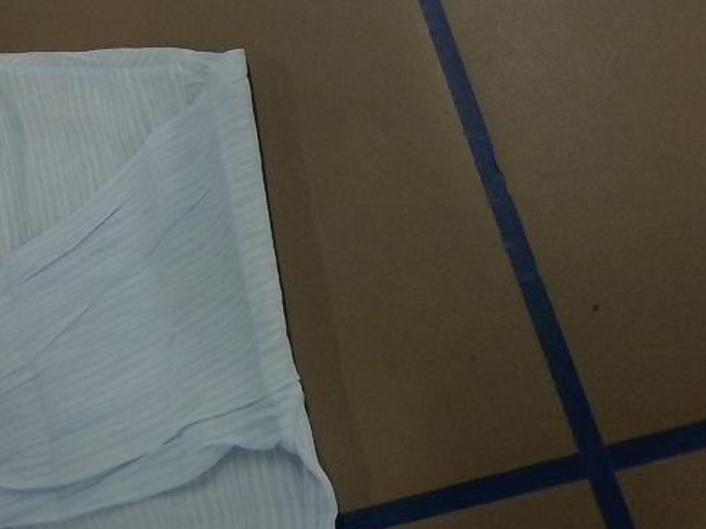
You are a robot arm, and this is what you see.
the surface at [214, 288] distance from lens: 31.6 centimeters
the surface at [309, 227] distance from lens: 32.1 centimeters
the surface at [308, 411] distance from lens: 30.4 centimeters
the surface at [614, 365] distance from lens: 27.4 centimeters
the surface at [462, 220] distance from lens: 30.2 centimeters
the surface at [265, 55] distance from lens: 34.6 centimeters
